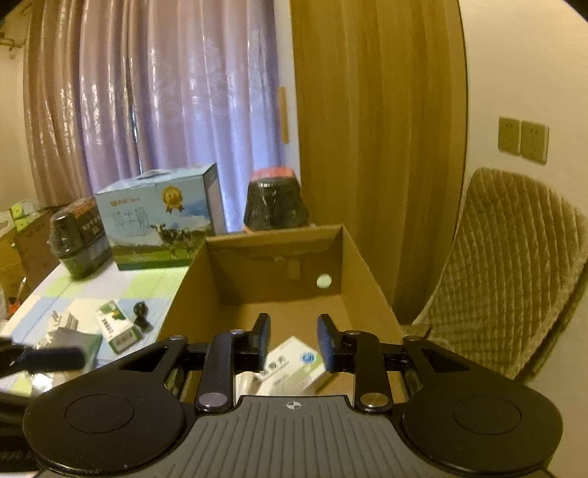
[INFO] distance camera to the cardboard box at (364, 265): 30.5 centimeters
[INFO] the medicine box at (294, 364) distance from viewpoint: 31.4 centimeters
[INFO] farther of the surface at (133, 291) and the surface at (408, 247): the surface at (408, 247)
[INFO] the surface at (445, 323) rearward offset from the surface at (529, 248): 30.5 centimeters
